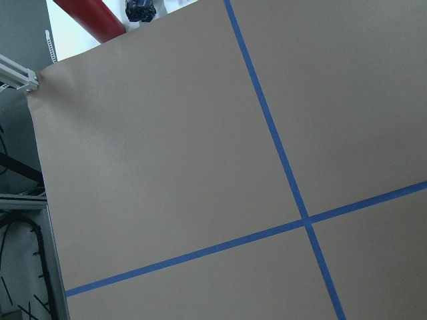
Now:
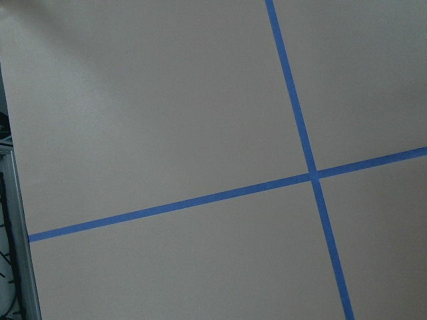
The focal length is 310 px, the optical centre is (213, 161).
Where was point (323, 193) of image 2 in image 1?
[317, 236]
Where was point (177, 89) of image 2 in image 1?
[182, 154]
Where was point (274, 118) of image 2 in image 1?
[266, 172]
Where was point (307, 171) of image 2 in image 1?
[300, 217]
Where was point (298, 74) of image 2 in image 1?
[283, 132]
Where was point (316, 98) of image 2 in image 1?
[301, 152]
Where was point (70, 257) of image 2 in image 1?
[101, 309]
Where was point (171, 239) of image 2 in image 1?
[186, 287]
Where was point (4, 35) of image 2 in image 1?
[38, 121]
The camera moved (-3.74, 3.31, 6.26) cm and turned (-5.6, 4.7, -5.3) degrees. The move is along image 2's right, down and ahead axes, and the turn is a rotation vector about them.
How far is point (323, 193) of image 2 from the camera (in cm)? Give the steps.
Match in image 1: (317, 236)
Lens distortion: small
With the camera's turn undone = (317, 236) rotated by (5.6, -4.7, 5.3) degrees = (282, 211)
Parallax in x = 282 − 323 = -41 px
Pixels from centre = 282 − 213 = 69 px
Depth = (focal length × move right − pixels from centre × move ahead) ÷ parallax = (310 × (-3.74) − 69 × 6.26) ÷ (-41) = (-1159.4 − 431.94) ÷ (-41) = -1591.34 ÷ (-41) = 38.8 cm
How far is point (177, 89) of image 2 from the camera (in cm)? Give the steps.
Match in image 1: (182, 154)
Lens distortion: small
With the camera's turn undone = (182, 154) rotated by (5.6, -4.7, 5.3) degrees = (158, 119)
Parallax in y = 119 − 89 = 30 px
Pixels from centre = 119 − 161 = -42 px
Depth = (focal length × move down − pixels from centre × move ahead) ÷ parallax = (310 × 3.31 − (-42) × 6.26) ÷ 30 = (1026.1 − (-262.92)) ÷ 30 = 1289.02 ÷ 30 = 43.0 cm
